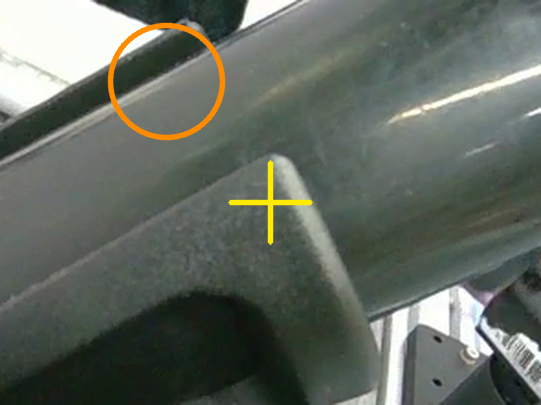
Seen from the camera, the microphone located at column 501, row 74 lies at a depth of 0.076 m.
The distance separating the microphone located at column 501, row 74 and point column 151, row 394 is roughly 0.042 m.
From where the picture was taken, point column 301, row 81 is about 0.076 m away.
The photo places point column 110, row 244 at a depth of 0.068 m.
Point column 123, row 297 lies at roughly 0.068 m from the camera.
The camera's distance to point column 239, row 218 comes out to 0.068 m.
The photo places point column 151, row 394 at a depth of 0.075 m.
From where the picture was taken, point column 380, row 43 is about 0.077 m away.
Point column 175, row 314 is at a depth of 0.070 m.
